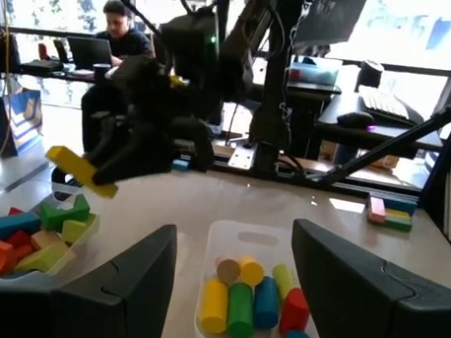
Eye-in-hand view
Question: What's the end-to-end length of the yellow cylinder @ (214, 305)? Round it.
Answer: approximately 6 cm

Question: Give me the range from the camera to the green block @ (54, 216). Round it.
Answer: approximately 43 cm

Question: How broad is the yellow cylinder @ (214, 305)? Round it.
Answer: approximately 3 cm

